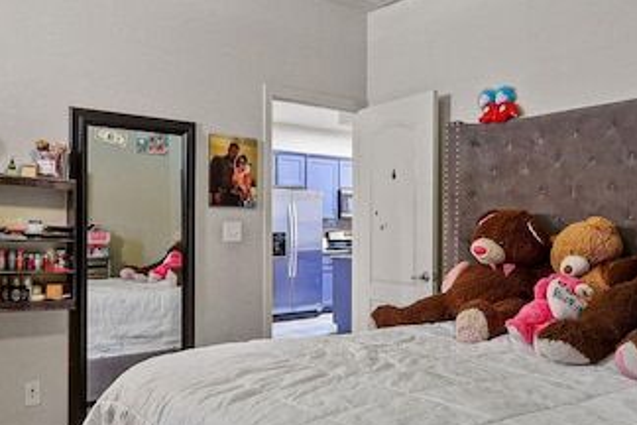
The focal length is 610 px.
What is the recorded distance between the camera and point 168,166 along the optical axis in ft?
11.2

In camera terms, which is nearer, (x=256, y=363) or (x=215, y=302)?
(x=256, y=363)

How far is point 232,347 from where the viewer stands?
218 centimetres

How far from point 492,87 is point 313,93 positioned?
3.81 feet

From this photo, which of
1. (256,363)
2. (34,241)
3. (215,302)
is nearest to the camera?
(256,363)

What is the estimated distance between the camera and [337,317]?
6.50 metres

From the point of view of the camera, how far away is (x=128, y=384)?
6.12ft

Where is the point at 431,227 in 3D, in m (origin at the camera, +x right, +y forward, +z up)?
(0.68, 3.61, -0.09)

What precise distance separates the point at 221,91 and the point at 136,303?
4.29 ft

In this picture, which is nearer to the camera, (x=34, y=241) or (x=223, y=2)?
(x=34, y=241)

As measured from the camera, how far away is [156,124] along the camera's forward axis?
11.0 feet

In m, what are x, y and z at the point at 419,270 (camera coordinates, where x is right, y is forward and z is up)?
(0.62, 3.67, -0.36)

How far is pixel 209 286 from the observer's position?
11.5 feet

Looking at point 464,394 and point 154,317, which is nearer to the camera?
point 464,394

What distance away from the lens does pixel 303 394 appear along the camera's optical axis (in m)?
1.57

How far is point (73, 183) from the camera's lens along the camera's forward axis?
9.72 ft

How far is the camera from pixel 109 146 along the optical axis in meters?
3.21

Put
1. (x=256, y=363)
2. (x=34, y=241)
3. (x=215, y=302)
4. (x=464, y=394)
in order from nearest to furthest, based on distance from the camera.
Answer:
(x=464, y=394), (x=256, y=363), (x=34, y=241), (x=215, y=302)

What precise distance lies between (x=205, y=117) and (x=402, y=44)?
1.41 meters

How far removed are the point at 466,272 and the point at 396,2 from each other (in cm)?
200

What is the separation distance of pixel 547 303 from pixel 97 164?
89.9 inches

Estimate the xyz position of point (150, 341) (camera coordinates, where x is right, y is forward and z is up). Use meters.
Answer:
(-0.92, 3.32, -0.71)

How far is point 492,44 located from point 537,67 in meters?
0.34
